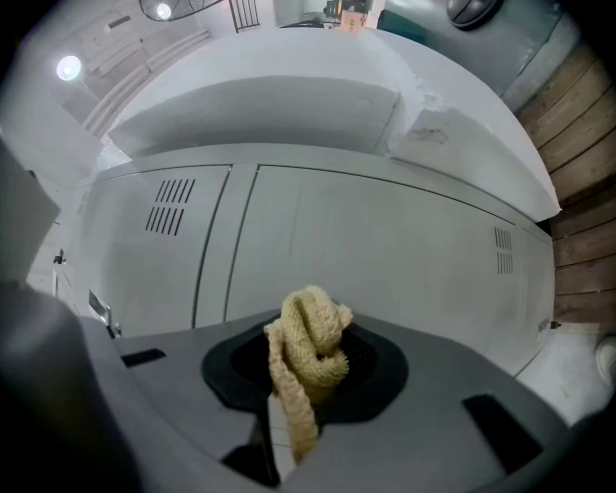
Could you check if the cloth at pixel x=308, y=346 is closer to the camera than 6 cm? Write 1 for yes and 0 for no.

0

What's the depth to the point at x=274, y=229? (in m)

0.127 m.

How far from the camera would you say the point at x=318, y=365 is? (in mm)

75 mm.

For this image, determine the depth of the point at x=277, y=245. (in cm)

12.5 cm.

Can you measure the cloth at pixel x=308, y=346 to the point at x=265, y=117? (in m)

0.224 m.

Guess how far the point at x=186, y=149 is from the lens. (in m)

0.147 m.

